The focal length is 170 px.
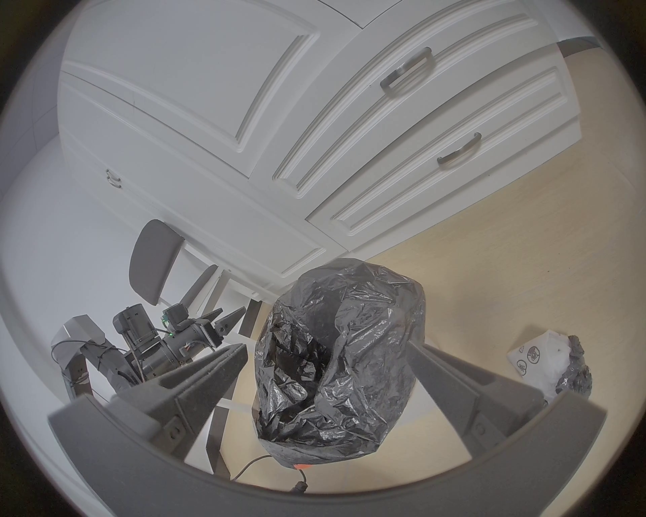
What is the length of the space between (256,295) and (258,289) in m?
0.279

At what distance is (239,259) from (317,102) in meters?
0.658

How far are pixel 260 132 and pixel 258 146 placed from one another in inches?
1.39

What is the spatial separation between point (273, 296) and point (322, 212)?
0.511 metres

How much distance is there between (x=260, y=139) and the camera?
320 millimetres

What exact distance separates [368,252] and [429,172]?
0.309 metres

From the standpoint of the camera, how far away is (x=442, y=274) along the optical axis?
35.5 cm

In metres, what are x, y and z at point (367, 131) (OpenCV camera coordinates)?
(0.082, -0.236, 0.274)

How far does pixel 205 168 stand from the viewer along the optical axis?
0.386m

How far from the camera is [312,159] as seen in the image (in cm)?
33.7

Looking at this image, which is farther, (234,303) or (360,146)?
(234,303)

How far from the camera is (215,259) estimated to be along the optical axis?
0.753 meters

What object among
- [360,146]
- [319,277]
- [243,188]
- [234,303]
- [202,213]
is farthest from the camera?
[234,303]

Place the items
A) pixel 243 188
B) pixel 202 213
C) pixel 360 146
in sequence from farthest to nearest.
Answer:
pixel 202 213, pixel 243 188, pixel 360 146

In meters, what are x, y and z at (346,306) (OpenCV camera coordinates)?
(0.022, 0.044, 0.159)

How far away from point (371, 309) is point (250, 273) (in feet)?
2.463

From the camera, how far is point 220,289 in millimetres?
703

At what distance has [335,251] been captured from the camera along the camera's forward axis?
57.6 centimetres

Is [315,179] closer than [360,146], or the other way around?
[360,146]

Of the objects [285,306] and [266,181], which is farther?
[266,181]

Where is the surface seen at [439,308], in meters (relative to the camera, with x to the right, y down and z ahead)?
(0.248, 0.106, 0.324)

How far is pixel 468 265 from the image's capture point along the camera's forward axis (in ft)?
1.018

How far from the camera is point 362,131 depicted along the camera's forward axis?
0.276 meters
